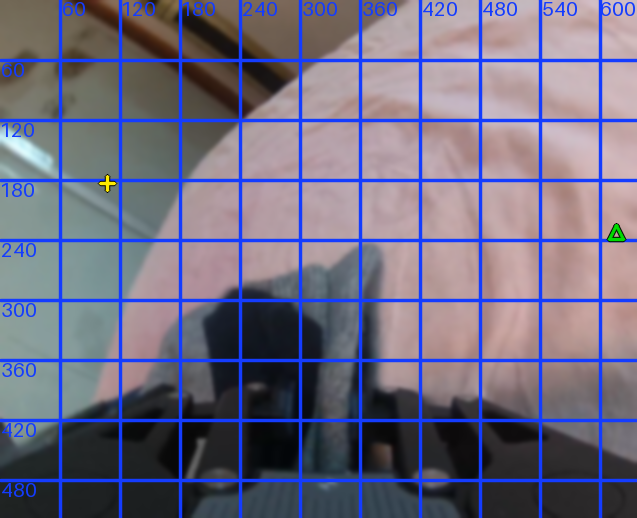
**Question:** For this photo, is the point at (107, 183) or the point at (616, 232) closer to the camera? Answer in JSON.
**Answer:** {"answer": "point at (616, 232)"}

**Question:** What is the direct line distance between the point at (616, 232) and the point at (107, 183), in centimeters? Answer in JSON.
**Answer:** {"answer_cm": 116.7}

